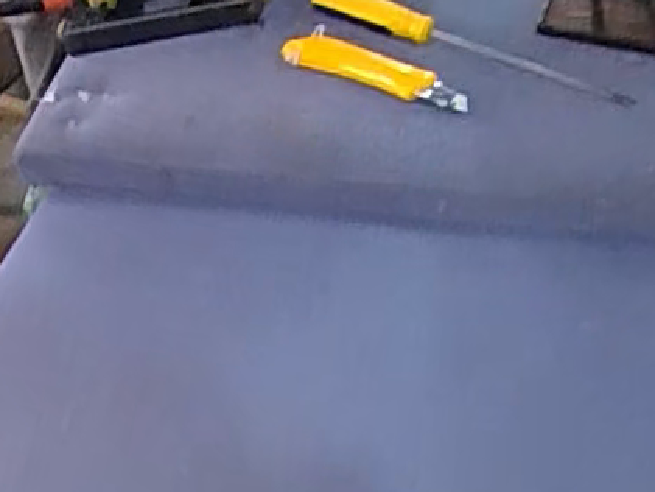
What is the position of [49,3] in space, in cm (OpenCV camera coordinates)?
(-27.1, -23.6, 91.4)

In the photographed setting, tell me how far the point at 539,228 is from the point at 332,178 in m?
0.159

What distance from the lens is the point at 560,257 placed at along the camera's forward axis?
69.3 cm

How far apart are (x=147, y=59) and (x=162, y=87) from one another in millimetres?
38

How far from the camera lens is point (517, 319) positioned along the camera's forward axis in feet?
2.130

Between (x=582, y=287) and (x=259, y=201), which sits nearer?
(x=582, y=287)

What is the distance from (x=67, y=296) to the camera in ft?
2.432

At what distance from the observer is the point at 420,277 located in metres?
0.688

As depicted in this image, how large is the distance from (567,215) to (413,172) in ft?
0.383

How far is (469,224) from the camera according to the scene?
0.723 metres

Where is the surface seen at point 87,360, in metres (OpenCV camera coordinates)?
(-0.174, 0.083, 0.695)

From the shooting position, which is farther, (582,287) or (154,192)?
(154,192)

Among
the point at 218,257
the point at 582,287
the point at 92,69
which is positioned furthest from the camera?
the point at 92,69

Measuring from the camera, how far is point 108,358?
0.692 m

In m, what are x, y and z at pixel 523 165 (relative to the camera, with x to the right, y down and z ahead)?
(0.146, -0.060, 0.729)

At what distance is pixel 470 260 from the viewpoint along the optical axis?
69.7 centimetres

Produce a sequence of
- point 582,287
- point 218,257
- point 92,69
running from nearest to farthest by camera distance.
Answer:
point 582,287, point 218,257, point 92,69

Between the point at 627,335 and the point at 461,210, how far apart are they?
151 mm

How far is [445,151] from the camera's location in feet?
2.437

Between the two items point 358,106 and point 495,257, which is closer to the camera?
point 495,257

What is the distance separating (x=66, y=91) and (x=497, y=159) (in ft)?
1.222

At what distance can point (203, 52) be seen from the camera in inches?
33.28

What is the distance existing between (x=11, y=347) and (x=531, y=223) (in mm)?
394
